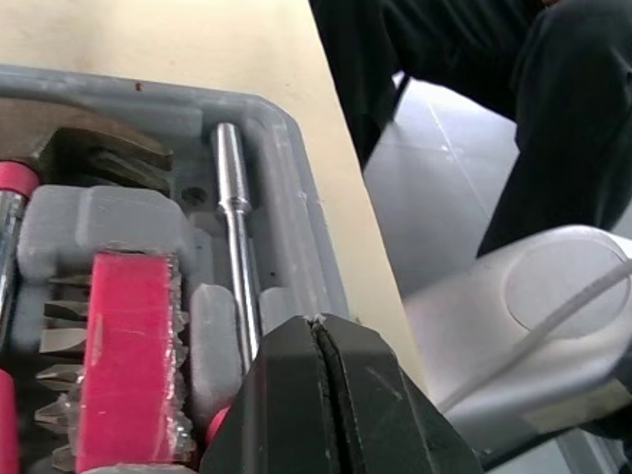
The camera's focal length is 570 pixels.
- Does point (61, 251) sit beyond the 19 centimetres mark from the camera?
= no
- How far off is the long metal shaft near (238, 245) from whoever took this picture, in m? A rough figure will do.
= 0.13
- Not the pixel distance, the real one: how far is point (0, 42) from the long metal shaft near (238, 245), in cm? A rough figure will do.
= 12
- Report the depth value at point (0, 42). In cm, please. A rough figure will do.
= 18
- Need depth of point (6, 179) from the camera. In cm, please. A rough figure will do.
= 12
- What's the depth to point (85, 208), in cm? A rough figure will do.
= 12
